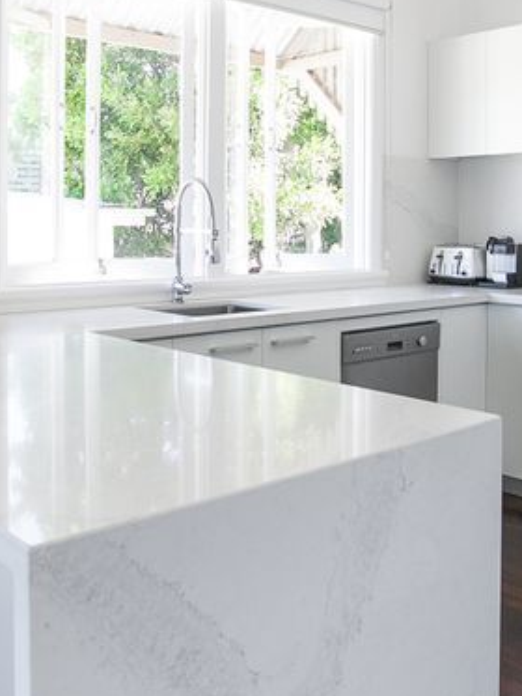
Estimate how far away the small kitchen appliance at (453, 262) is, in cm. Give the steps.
Endpoints: (427, 265), (485, 265)
Physical size ≈ 27.5 cm
Size in pixels = 485 − 427 = 58 px
Focal length ≈ 890 px
Depth = focal length × physical size / size in pixels = 890 × 27.5 / 58 = 422.0 cm
